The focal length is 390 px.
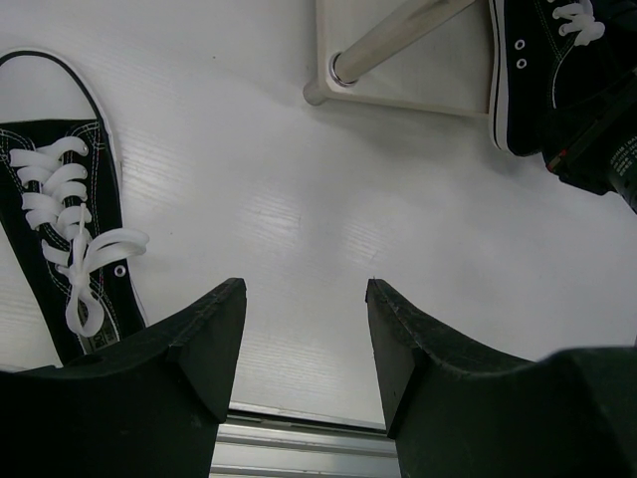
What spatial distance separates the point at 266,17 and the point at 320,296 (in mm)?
278

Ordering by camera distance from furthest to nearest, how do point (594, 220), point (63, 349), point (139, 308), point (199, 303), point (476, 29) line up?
point (594, 220)
point (476, 29)
point (139, 308)
point (63, 349)
point (199, 303)

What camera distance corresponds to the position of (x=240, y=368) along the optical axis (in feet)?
1.223

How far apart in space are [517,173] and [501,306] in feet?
0.594

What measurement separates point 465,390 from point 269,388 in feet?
1.192

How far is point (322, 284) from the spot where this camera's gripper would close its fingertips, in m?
0.260

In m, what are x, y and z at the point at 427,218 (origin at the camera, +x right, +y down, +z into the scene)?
(0.126, -0.031, 0.464)

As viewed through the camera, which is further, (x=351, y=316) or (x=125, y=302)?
(x=351, y=316)

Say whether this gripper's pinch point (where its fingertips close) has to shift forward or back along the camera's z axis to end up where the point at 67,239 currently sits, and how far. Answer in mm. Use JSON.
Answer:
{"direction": "forward", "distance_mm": 92}

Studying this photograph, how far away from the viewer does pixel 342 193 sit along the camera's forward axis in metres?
0.414

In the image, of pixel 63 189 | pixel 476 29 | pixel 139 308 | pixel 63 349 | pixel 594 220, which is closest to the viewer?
pixel 63 189

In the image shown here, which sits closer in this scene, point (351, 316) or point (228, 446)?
point (228, 446)

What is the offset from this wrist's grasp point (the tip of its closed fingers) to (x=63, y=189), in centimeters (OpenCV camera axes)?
(-16.2, -5.2, 10.0)

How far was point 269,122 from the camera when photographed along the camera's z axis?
37.6 cm

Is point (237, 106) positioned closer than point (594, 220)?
Yes

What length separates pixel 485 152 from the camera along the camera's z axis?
50.1cm

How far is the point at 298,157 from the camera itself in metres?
0.390

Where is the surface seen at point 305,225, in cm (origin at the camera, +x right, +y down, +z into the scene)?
(-1.7, -1.9, 39.7)

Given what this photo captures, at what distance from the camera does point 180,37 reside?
0.338m

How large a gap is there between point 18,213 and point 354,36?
29.5 centimetres

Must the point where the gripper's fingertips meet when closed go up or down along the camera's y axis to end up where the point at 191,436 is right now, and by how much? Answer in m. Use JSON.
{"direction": "down", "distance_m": 0.028}

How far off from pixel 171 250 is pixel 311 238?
13.5 centimetres

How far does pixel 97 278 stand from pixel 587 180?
371 mm

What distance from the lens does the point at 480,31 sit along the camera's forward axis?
0.402 metres

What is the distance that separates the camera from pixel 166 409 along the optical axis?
0.247ft

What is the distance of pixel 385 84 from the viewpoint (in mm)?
356

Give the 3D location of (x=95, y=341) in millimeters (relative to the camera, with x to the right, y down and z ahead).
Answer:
(-155, 66, 264)
